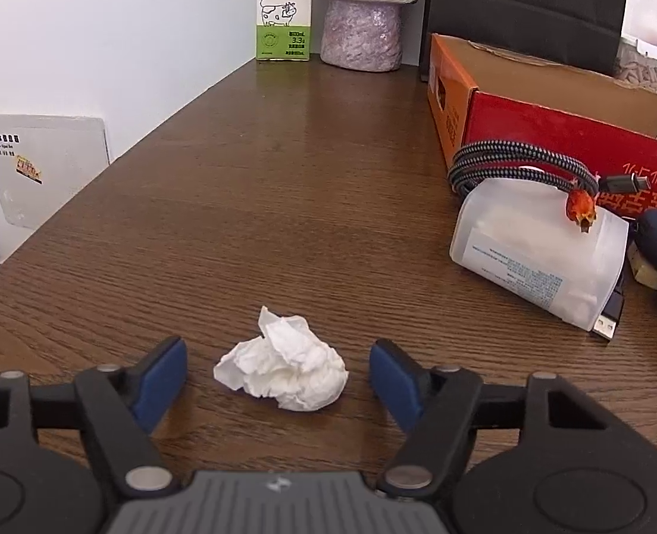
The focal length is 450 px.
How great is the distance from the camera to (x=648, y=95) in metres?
0.395

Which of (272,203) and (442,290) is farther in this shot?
(272,203)

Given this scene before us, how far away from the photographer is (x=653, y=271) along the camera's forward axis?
21.4 centimetres

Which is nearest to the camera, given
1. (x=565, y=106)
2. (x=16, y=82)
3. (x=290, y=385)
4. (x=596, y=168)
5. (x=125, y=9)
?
(x=290, y=385)

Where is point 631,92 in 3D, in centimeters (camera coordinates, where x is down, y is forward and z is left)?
(-19.1, 39.8, -35.9)

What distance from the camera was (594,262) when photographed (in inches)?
6.68

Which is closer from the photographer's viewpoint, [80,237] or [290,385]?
[290,385]

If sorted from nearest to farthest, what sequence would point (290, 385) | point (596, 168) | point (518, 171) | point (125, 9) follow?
point (290, 385)
point (518, 171)
point (596, 168)
point (125, 9)

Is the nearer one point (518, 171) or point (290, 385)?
point (290, 385)

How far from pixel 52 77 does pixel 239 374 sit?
858mm

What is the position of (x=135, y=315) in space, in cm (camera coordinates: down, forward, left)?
(2.2, 17.8, 8.2)

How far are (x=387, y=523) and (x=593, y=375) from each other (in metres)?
0.160

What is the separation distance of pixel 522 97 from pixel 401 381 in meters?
0.430

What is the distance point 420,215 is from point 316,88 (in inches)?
9.77

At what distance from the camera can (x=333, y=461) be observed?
13.7cm

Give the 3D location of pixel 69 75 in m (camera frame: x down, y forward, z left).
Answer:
(-0.366, 0.693, 0.494)

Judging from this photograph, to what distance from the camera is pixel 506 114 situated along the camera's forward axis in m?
0.240

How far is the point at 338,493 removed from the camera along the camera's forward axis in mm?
59

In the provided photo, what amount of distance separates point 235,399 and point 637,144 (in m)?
0.278

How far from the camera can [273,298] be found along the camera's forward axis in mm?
195

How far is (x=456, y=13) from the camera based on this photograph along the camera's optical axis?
452mm

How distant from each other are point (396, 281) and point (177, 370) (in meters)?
0.116

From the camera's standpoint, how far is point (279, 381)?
145 mm
